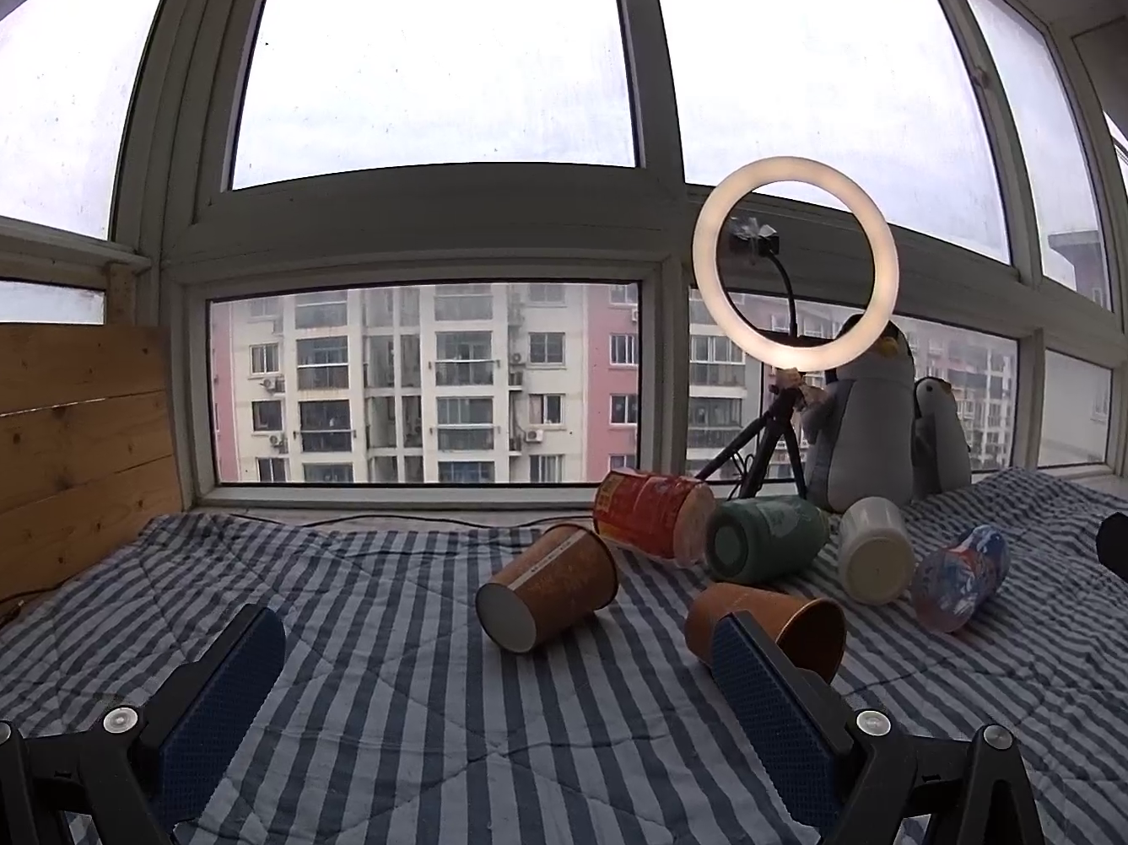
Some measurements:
Question: If the brown cup near <564, 578> should be pushed away from the white cup near <877, 563>, do the fingers go on its right or left side in the camera image?
A. left B. right
Answer: B. right

Question: If the white cup near <877, 563> and the brown cup near <564, 578> were both pushed leftward across the camera's view, which of the brown cup near <564, 578> or the white cup near <877, 563> would be in the lead?
A. the white cup B. the brown cup
Answer: B. the brown cup

